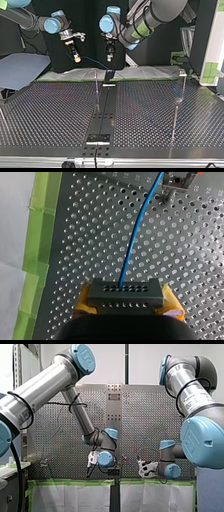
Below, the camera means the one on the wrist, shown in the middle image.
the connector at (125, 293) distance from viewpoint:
0.120 m
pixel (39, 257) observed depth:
0.411 m
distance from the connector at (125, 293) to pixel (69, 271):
0.296 m
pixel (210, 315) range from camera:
0.367 m
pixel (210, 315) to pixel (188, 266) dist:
0.097 m
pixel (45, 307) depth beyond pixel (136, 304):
0.301 m
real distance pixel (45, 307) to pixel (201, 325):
0.296 m
